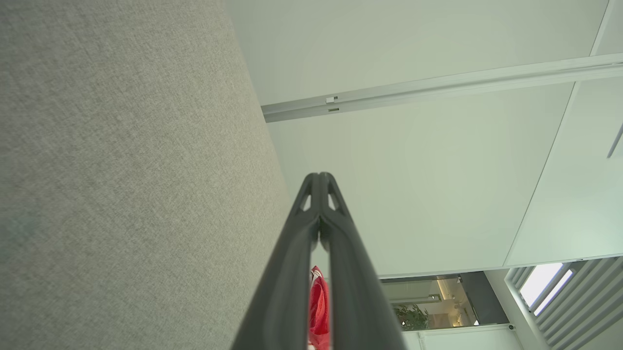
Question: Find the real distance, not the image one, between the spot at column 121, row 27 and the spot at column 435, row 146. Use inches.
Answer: 34.5 in

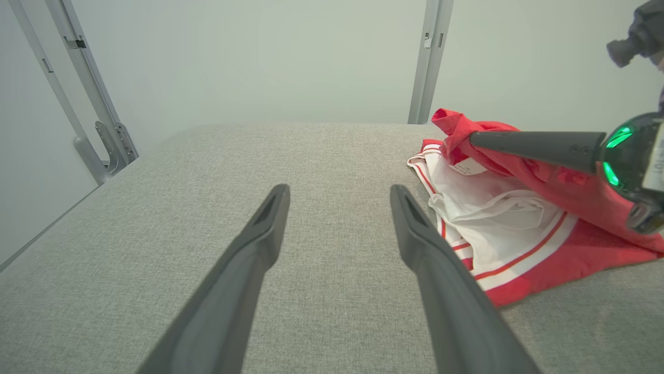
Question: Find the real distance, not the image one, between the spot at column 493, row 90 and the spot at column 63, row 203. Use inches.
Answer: 52.1 in

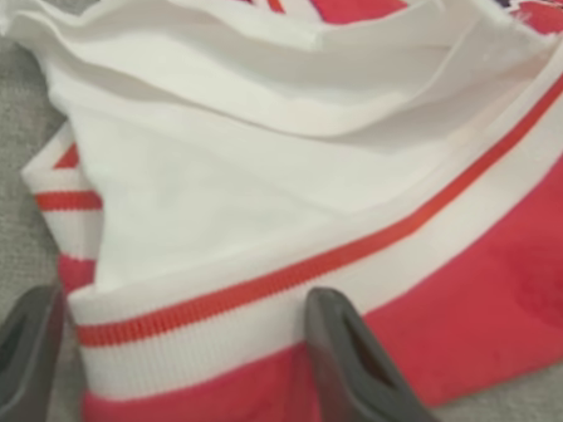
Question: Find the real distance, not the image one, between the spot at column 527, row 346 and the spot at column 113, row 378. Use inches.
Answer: 3.6 in

